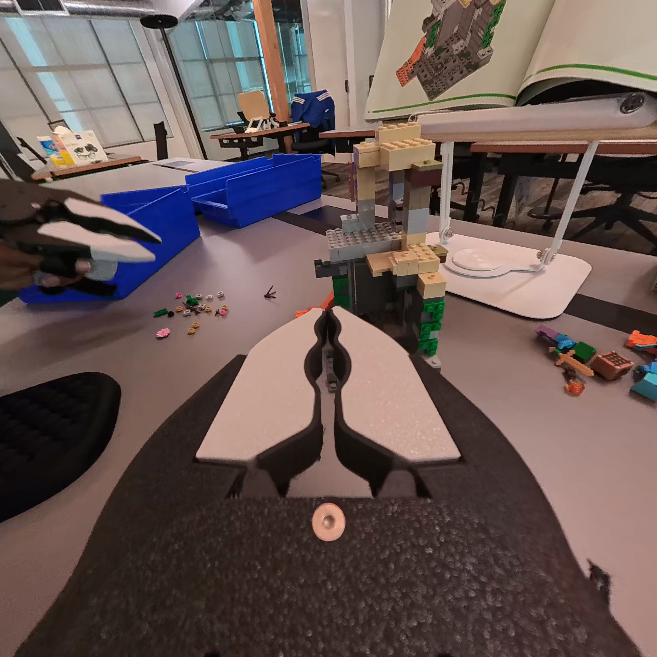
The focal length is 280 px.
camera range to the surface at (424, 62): 30.7 centimeters
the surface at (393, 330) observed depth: 28.6 centimeters
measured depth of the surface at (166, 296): 41.6 centimeters
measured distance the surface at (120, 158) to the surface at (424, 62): 293.3 centimeters
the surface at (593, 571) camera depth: 13.7 centimeters
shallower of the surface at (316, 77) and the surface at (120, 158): the surface at (120, 158)
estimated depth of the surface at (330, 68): 457.4 centimeters
